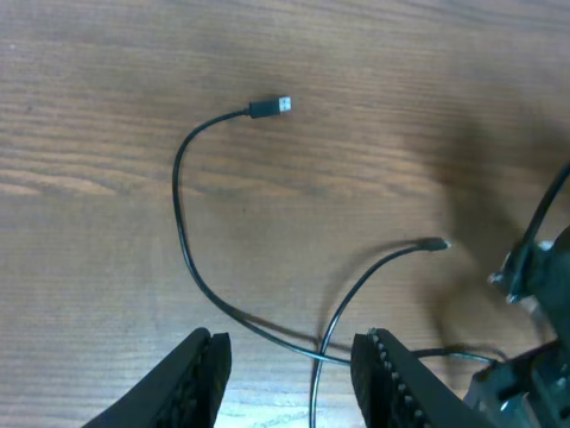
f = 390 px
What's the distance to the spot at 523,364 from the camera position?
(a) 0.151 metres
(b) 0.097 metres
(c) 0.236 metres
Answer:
c
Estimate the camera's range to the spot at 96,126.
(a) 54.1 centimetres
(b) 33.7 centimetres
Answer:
b
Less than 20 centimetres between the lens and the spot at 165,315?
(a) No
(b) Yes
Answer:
a
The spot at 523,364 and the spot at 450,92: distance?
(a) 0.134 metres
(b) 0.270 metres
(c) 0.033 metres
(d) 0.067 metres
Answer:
b
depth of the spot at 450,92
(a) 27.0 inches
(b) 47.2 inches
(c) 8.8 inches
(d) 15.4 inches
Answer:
d
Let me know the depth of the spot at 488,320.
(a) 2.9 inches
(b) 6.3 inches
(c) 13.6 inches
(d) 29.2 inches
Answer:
c
